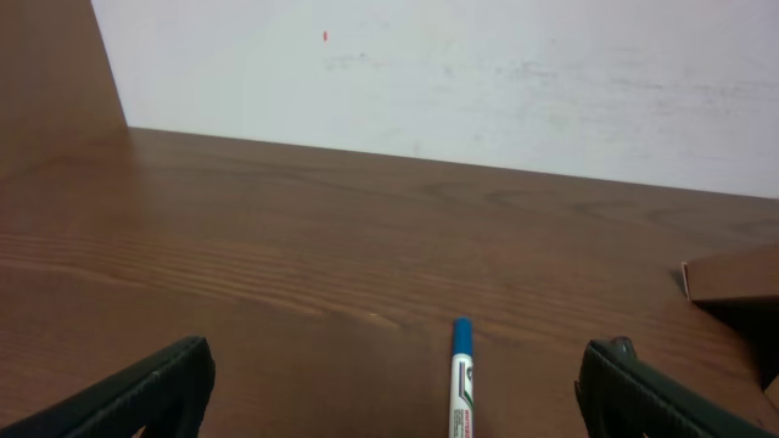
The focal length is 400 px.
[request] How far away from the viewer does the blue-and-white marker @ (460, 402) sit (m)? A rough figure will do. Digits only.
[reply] 0.25
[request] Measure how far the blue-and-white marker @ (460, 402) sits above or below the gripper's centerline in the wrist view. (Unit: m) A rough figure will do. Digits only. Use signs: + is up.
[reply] -0.14
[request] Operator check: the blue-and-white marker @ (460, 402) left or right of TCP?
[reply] right
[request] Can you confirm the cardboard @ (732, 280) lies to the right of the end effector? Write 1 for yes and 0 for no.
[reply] 1
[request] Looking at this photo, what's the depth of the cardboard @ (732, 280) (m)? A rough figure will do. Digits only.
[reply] 0.32
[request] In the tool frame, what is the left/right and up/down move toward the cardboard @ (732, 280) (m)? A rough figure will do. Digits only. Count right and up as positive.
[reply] [0.28, -0.11]
